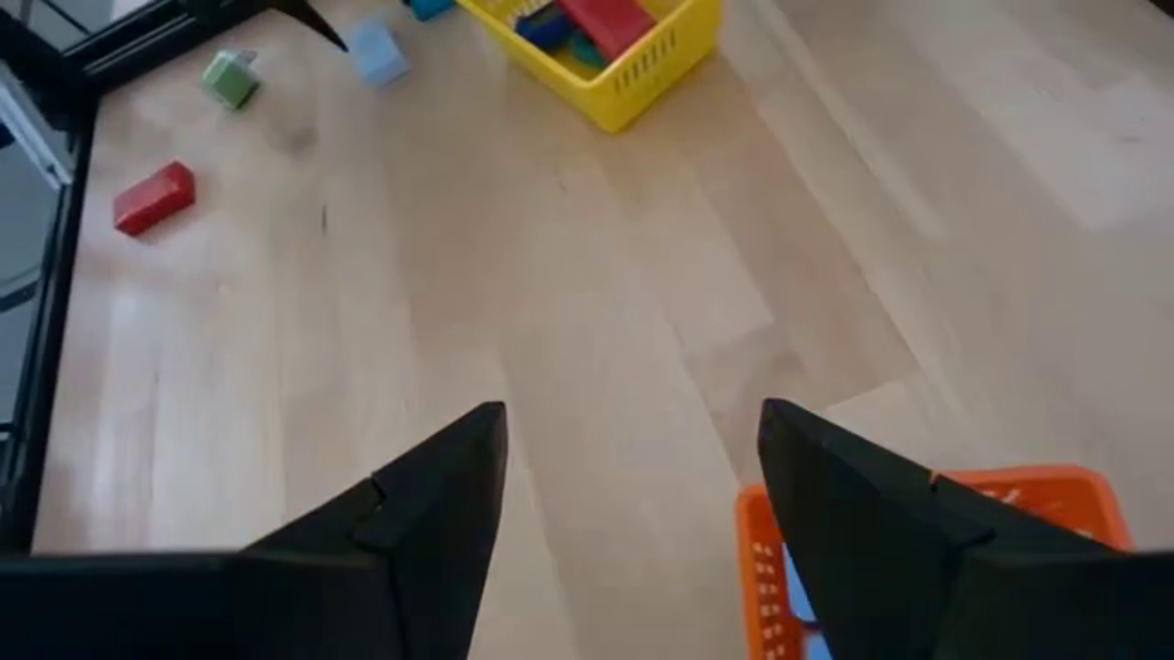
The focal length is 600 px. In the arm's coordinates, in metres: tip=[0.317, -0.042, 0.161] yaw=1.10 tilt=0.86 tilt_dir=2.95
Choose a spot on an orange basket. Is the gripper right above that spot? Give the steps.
Orange basket: pixel (1050, 492)
Spot straight below the gripper: (730, 540)
Error right in the image ≈ 0.105 m
Error up in the image ≈ 0.007 m
Image right, in the arm's axes = (cos(yaw), sin(yaw)) = (cos(1.10), sin(1.10)) = (0.454, 0.891)
Image up, in the arm's axes = (-sin(yaw), cos(yaw)) = (-0.891, 0.454)
Move = error right × image right + error up × image up = 0.105 × (0.454, 0.891) + 0.007 × (-0.891, 0.454) = (0.041, 0.097) m
New position = tip + move = (0.317, -0.042) + (0.041, 0.097) = (0.358, 0.055) m
Distance to move = √(0.041² + 0.097²) = 0.105 m
Lined up (within 0.02 m)? 0.105 ≥ 0.02, so no
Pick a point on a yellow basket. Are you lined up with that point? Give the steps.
Yellow basket: pixel (606, 46)
Spot straight below the gripper: (730, 540)
Error right in the image ≈ -0.042 m
Error up in the image ≈ 0.277 m
Image right, in the arm's axes = (cos(yaw), sin(yaw)) = (cos(1.10), sin(1.10)) = (0.454, 0.891)
Image up, in the arm's axes = (-sin(yaw), cos(yaw)) = (-0.891, 0.454)
Move = error right × image right + error up × image up = -0.042 × (0.454, 0.891) + 0.277 × (-0.891, 0.454) = (-0.266, 0.088) m
New position = tip + move = (0.317, -0.042) + (-0.266, 0.088) = (0.051, 0.046) m
Distance to move = √((-0.266)² + 0.088²) = 0.280 m
Lined up (within 0.02 m)? 0.280 ≥ 0.02, so no
